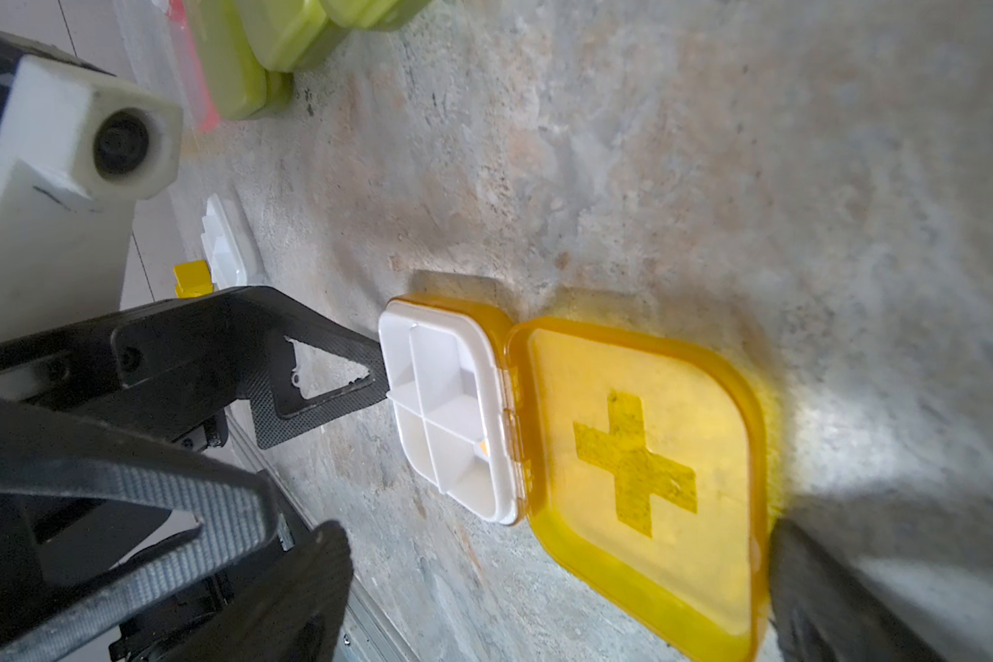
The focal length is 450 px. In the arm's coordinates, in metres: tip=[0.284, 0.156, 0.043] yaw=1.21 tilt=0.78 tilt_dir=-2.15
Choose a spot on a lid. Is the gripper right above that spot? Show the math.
Lid: at (292, 34)
Going straight down, the gripper lands at: (637, 464)
Gap right in the picture ≈ -0.135 m
Gap up in the picture ≈ 0.106 m
Picture right, in the arm's axes = (cos(yaw), sin(yaw)) = (cos(1.21), sin(1.21)) = (0.353, 0.936)
Picture up, in the arm's axes = (-sin(yaw), cos(yaw)) = (-0.936, 0.353)
Move = gap right × picture right + gap up × picture up = -0.135 × (0.353, 0.936) + 0.106 × (-0.936, 0.353) = (-0.147, -0.089) m
New position = tip + move = (0.284, 0.156) + (-0.147, -0.089) = (0.137, 0.067) m
Distance to move = √((-0.147)² + (-0.089)²) = 0.172 m
Lined up (within 0.02 m)? 0.172 ≥ 0.02, so no
